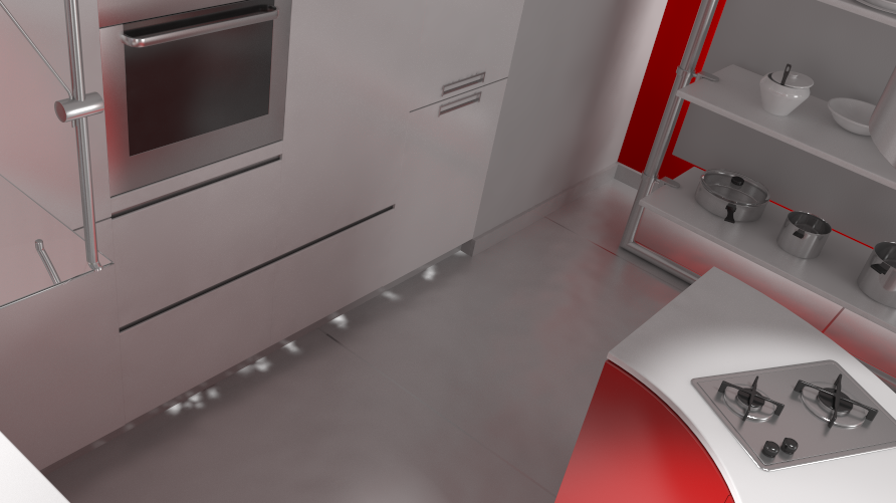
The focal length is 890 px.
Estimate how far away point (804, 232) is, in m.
3.64
